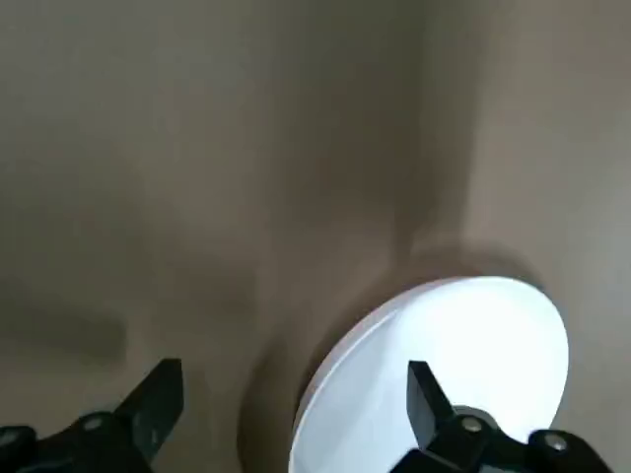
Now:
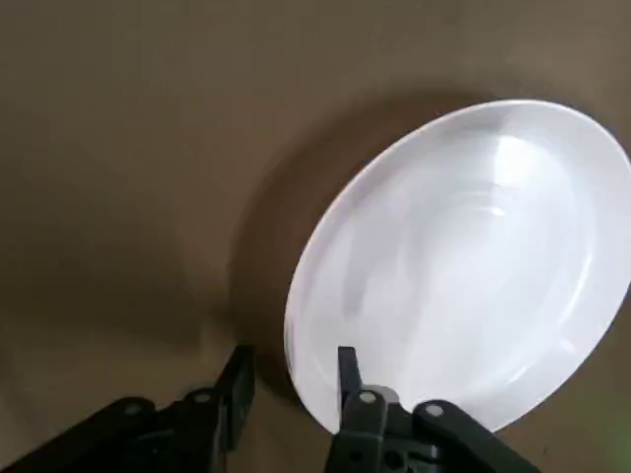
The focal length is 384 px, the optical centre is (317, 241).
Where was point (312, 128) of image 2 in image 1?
[316, 291]
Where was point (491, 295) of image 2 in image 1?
hidden
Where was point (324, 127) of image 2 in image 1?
[326, 290]
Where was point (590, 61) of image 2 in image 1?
[523, 230]
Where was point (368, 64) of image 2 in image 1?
[362, 243]
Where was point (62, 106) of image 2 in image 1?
[118, 288]
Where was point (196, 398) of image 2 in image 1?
on the gripper
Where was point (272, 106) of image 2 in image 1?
[286, 278]
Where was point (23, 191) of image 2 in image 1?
[73, 355]
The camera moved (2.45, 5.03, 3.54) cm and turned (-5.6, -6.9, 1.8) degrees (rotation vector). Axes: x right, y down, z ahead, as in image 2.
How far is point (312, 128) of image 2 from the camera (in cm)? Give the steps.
In image 1: (316, 291)
Lens distortion: small
Without the rotation = (316, 291) rotated by (5.6, 6.9, -1.8) degrees = (363, 253)
Disparity in y = 253 - 128 = 125 px
Pixels from centre = 253 - 241 = 12 px
Depth = (focal length × move down - pixels from centre × move ahead) / disparity = (384 × 5.03 - 12 × 3.54) / 125 = (1931.52 - 42.48) / 125 = 1889.04 / 125 = 15.1 cm
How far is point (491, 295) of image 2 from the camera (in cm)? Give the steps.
In image 1: hidden, so can't triangulate
Depth ≈ 20.1 cm
